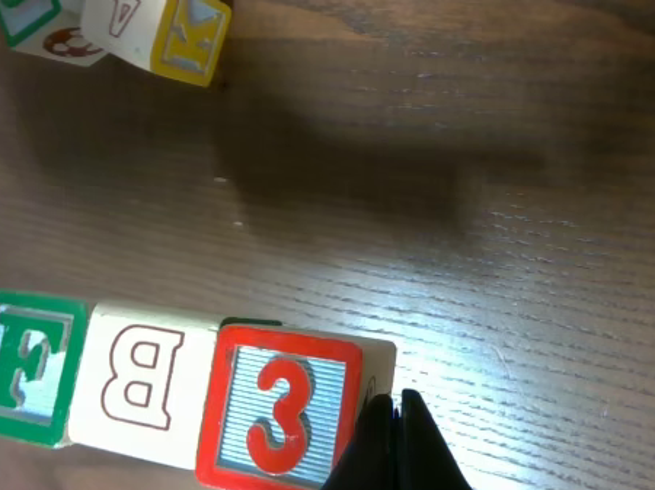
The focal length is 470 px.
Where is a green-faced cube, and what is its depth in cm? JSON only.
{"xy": [31, 326], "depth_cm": 10.0}
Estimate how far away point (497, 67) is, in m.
0.14
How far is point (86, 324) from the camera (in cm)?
9.7
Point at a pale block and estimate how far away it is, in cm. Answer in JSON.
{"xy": [144, 372], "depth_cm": 9.3}
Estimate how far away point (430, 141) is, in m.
0.15
